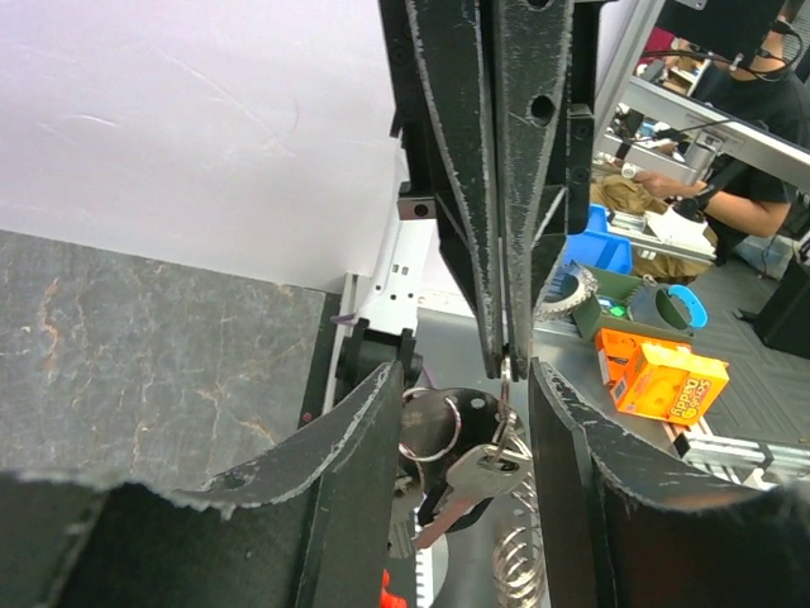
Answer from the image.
What's the straight-line gap from fingertip to the silver key near 484,475? Tell me briefly.
The gap between the jaw tips and the silver key near 484,475 is about 38 mm.
